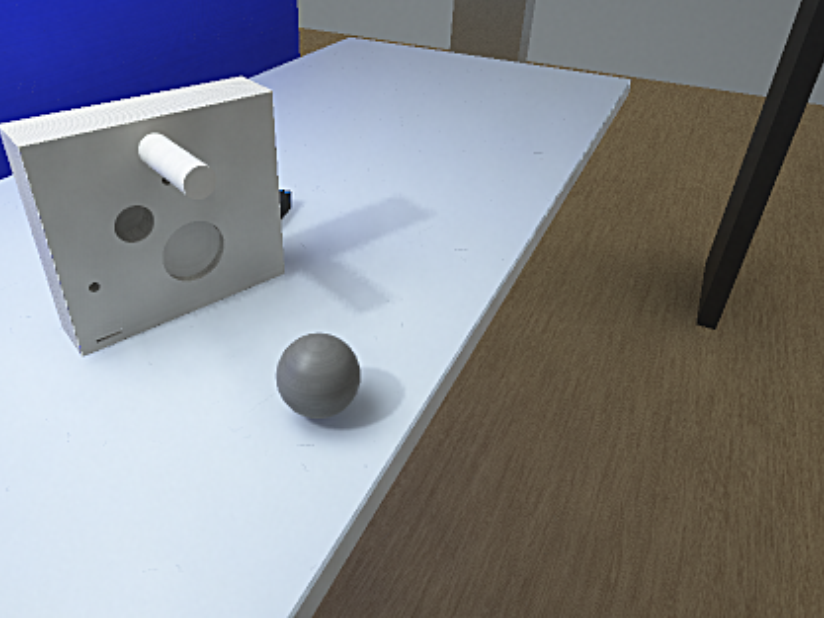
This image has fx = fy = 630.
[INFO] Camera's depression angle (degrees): 37 deg
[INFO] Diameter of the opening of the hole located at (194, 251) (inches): 2.1 inches
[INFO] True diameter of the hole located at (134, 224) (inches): 1.2 inches
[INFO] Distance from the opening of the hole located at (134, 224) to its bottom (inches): 0.8 inches
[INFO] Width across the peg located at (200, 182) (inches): 0.9 inches
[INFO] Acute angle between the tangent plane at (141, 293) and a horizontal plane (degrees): 90 deg
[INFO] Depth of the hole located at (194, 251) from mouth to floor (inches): 0.3 inches
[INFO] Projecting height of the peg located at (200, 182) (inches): 2.7 inches
